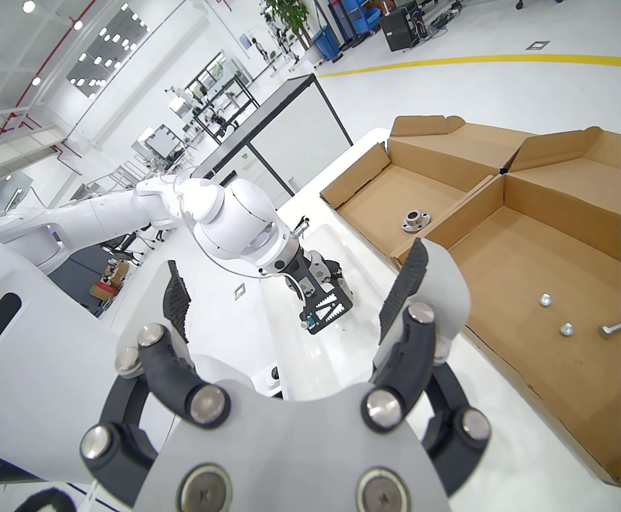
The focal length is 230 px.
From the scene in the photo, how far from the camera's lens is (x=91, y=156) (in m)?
4.979

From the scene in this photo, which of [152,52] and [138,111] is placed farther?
[138,111]

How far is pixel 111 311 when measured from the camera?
3779 millimetres

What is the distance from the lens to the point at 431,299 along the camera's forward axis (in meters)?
0.078

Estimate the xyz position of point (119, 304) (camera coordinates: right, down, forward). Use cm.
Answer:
(-282.7, 88.9, 371.7)

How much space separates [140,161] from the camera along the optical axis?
5102mm

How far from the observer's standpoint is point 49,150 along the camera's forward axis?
469.4cm

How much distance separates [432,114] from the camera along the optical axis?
1777 mm

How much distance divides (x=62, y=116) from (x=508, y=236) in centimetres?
722.7

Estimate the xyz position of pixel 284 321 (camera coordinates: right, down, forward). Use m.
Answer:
(-0.029, 0.164, 0.530)

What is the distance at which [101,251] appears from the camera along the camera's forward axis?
4.081m

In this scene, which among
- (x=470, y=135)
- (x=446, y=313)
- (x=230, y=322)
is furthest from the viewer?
(x=230, y=322)

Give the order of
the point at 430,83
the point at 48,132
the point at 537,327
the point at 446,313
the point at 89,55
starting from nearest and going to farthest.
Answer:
1. the point at 446,313
2. the point at 537,327
3. the point at 430,83
4. the point at 89,55
5. the point at 48,132

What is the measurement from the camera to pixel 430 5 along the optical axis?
3.120 meters

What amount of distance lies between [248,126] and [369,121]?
174.4cm

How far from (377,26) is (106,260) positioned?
6530 millimetres

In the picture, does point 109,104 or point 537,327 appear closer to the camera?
point 537,327

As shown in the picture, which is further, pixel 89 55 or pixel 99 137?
pixel 99 137

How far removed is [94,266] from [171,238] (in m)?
1.295

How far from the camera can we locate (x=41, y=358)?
265mm

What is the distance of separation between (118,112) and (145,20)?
1.844 metres

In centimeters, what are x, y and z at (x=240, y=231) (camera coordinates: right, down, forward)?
(-7.3, -2.3, 30.3)

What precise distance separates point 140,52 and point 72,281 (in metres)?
4.457
